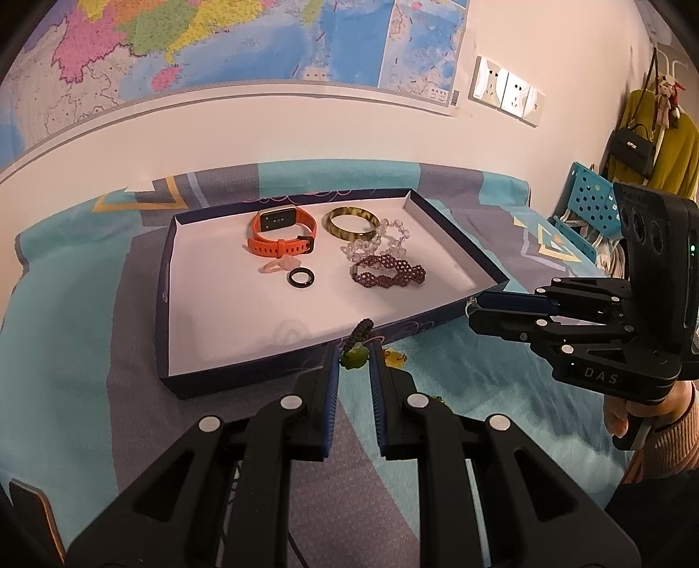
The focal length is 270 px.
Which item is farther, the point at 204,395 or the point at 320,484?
the point at 204,395

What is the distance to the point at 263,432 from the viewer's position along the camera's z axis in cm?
6.4

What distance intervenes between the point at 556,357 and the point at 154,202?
0.415 metres

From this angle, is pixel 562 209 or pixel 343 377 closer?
pixel 343 377

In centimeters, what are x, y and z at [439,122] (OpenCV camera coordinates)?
(14.5, -26.4, 37.3)

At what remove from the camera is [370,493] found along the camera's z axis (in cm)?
12.0

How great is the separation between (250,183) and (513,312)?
317 mm

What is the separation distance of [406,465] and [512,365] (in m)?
0.130

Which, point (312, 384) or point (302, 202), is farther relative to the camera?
point (302, 202)

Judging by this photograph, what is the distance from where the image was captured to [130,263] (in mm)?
209

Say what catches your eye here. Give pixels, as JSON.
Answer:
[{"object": "braided cord", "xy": [361, 334]}, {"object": "clear bead bracelet", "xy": [380, 243]}, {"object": "bangle", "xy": [352, 222]}, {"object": "bedspread", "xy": [79, 306]}, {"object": "watch", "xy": [280, 238]}, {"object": "woven bead bracelet", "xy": [389, 275]}]

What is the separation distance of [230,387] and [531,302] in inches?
8.14

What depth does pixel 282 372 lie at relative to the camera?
0.162m

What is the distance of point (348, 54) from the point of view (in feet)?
0.830

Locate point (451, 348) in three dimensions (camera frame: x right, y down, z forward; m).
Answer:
(0.081, 0.055, 0.204)

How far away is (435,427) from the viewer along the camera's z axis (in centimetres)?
6.6

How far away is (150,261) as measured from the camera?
8.52 inches

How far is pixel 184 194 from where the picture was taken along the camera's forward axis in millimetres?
277
